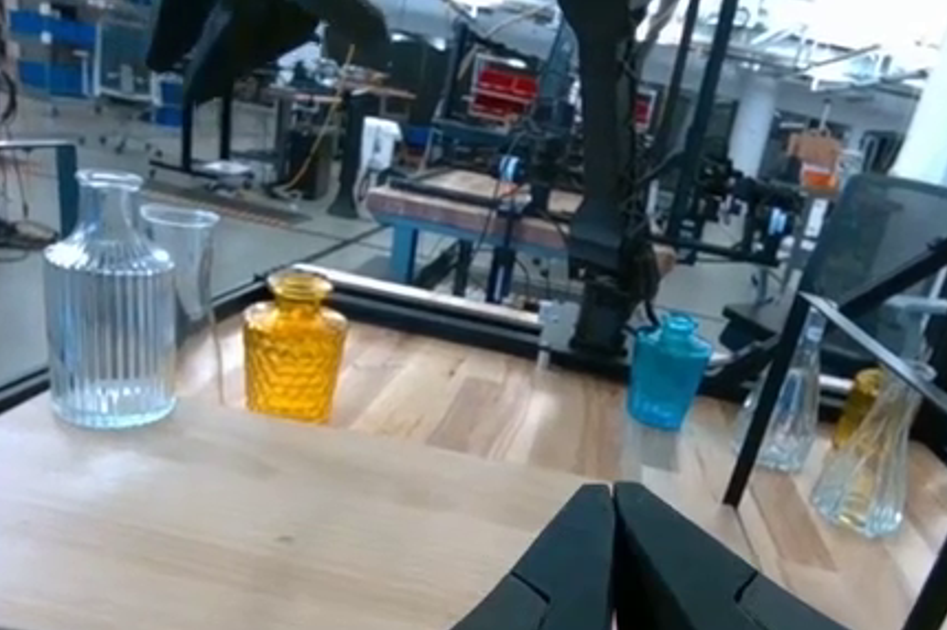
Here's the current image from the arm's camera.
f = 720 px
The amber-yellow vase @ [296, 331] closer than 700 mm to the fingertips? (Y/N)
Y
